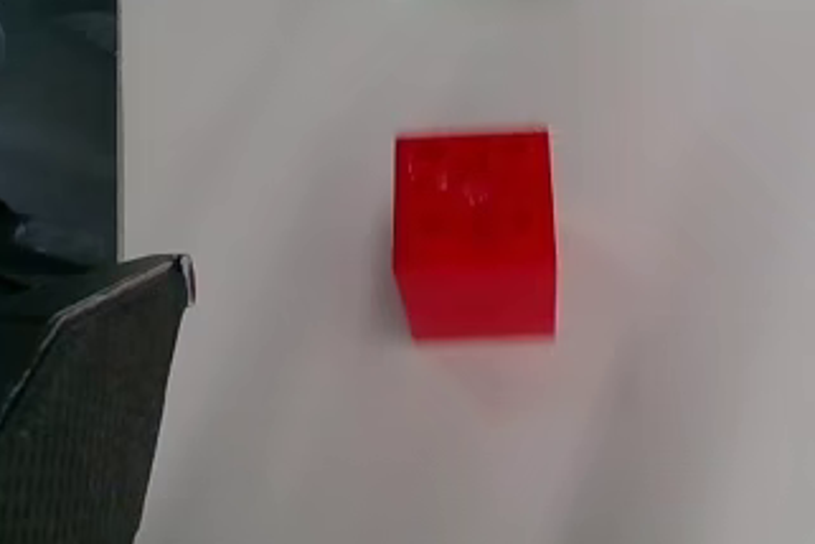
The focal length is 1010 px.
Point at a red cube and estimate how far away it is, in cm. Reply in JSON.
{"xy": [473, 222], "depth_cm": 18.8}
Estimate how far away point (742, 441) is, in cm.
20.0
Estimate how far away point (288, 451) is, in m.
0.205
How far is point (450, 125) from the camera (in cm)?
24.2
